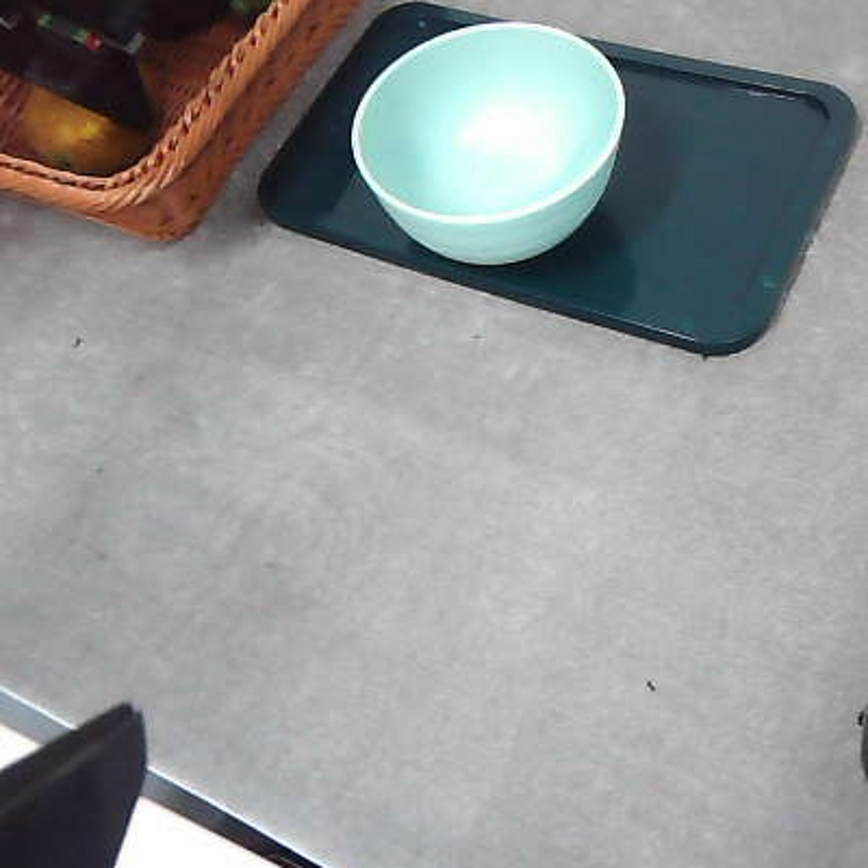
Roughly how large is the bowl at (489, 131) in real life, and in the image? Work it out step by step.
Actual size ≈ 11.9 cm
Opposite edges: (359, 107), (610, 170)
Size in pixels = √((610 - 359)² + (170 - 107)²) = 259 px
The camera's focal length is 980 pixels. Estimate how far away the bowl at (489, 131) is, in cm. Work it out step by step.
Distance from the camera = focal length × actual size / size in pixels = 980 × 11.9 / 259 = 45.0 cm
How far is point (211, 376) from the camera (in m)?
0.46
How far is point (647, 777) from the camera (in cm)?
35.0
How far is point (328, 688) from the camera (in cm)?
38.1
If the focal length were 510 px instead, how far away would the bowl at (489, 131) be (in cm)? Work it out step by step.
Distance from the camera = focal length × actual size / size in pixels = 510 × 11.9 / 259 = 23.4 cm
